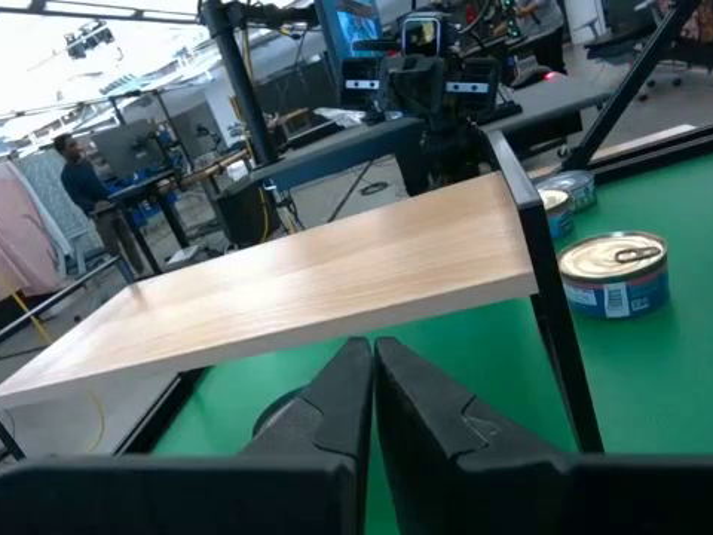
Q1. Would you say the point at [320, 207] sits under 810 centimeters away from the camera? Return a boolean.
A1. true

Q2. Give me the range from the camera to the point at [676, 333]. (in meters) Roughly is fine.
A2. 0.37 meters, roughly.

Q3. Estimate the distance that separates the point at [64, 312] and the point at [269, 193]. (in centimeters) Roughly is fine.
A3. I'd say 403 centimeters.

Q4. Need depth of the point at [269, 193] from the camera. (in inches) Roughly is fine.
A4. It's 48 inches away.

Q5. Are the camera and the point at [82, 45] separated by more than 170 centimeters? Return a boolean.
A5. true

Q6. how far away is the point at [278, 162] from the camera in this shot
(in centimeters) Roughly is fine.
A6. It's roughly 117 centimeters from the lens.

